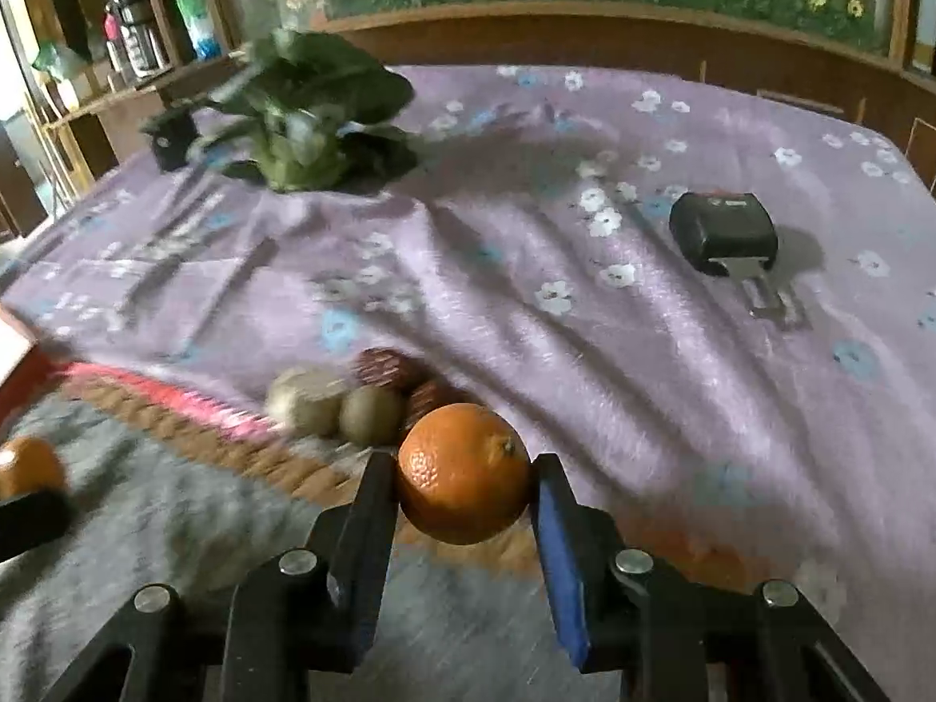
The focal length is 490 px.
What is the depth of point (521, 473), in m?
0.109
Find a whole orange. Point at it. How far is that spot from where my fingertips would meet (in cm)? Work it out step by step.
Where the fingertips would meet: pixel (459, 480), depth ≈ 12.9 cm
Whole orange: pixel (465, 481), depth ≈ 10.4 cm
Ahead = object depth - fingertip depth = 10.4 - 12.9 = -2.5 cm
Right of the fingertips ≈ 0.1 cm
Down from the fingertips ≈ -0.7 cm
Straight-line distance = sqrt(ahead^2 + right^2 + down^2) = sqrt((-2.5)^2 + 0.1^2 + (-0.7)^2) = 2.6 cm
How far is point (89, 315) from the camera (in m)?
0.276
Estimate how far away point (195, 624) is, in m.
0.061
